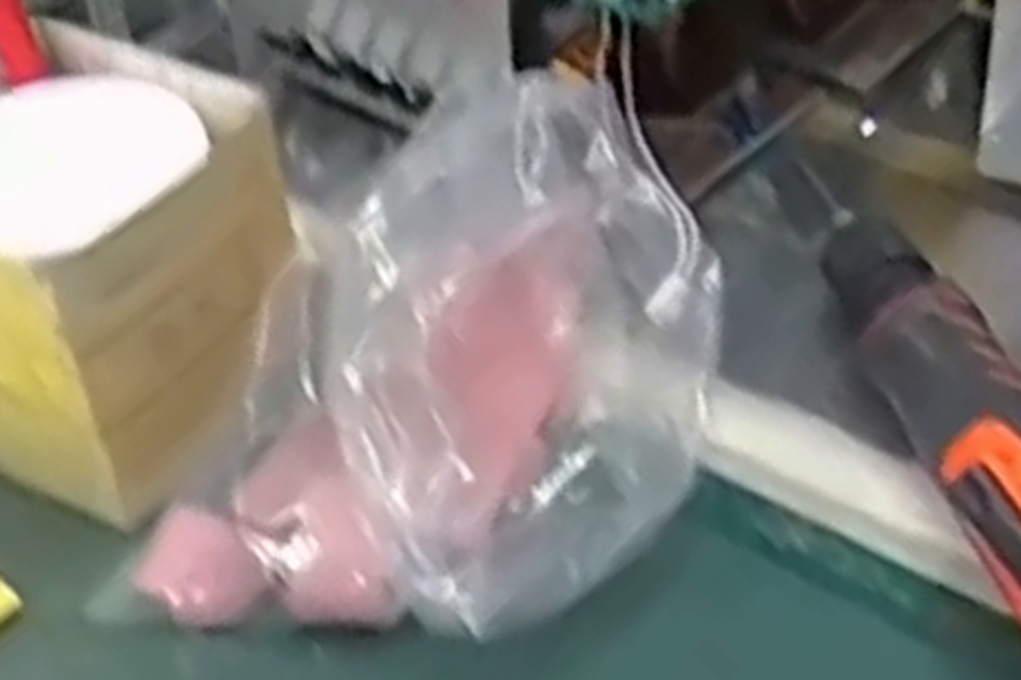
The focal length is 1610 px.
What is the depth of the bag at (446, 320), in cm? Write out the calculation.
Endpoints: (553, 72), (230, 627)
Physical span ≈ 19.5 cm
Span in the image = √((553 - 230)² + (627 - 72)²) = 642 px
Depth = focal length × physical span / span in the image = 1610 × 19.5 / 642 = 48.9 cm
